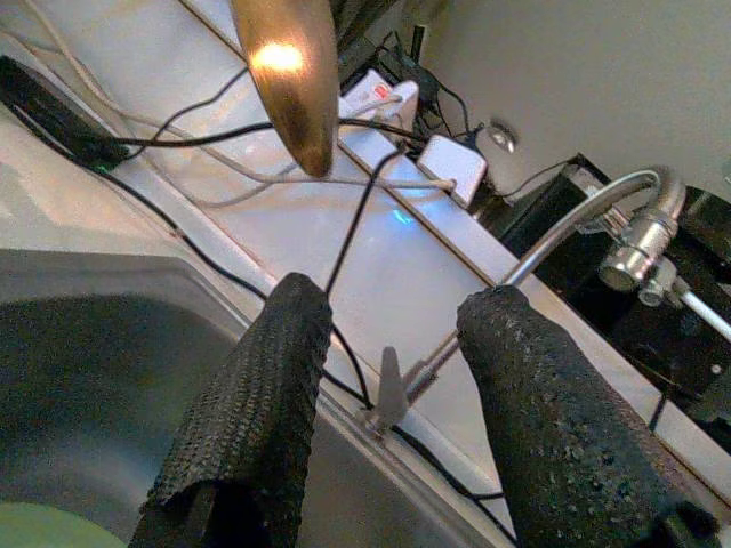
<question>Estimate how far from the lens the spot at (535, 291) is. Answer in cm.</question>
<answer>It's 48.7 centimeters away.</answer>
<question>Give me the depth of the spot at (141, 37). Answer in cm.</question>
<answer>Around 53.0 centimeters.</answer>
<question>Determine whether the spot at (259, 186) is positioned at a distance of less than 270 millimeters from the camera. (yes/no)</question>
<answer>no</answer>
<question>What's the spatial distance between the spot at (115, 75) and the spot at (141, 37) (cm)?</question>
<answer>Just about 5.4 centimeters.</answer>
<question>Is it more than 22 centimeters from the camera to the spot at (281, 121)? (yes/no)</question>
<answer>no</answer>
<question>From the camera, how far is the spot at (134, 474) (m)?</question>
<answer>I'd estimate 0.404 meters.</answer>
